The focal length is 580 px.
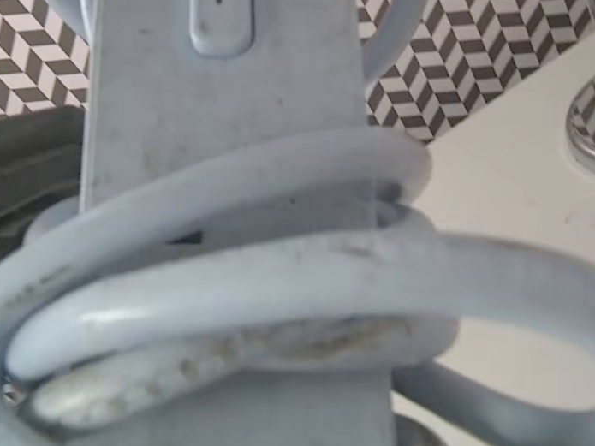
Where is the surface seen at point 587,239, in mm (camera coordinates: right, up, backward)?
(236, -8, -553)

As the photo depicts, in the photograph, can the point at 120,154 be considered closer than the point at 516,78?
Yes

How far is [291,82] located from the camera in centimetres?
8.0

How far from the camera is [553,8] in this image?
715 millimetres

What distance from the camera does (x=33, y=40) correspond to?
558 millimetres

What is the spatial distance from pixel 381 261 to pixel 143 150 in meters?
0.03

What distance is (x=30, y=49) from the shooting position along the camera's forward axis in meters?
0.56

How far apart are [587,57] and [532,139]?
115 mm

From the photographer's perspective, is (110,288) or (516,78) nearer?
(110,288)

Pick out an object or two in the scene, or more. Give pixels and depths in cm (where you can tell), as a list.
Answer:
- cord [314,310]
- power strip [217,80]: 8.0 cm

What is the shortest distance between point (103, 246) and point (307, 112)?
1.27 inches

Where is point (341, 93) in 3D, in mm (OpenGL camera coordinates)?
(5, 17, -81)

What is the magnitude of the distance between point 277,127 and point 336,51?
1.4cm

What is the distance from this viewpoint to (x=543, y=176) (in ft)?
2.01

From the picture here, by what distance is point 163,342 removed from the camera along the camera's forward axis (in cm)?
7.2

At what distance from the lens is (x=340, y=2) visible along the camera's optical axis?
85 millimetres

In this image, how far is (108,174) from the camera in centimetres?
7.7

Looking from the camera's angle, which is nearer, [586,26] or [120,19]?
[120,19]
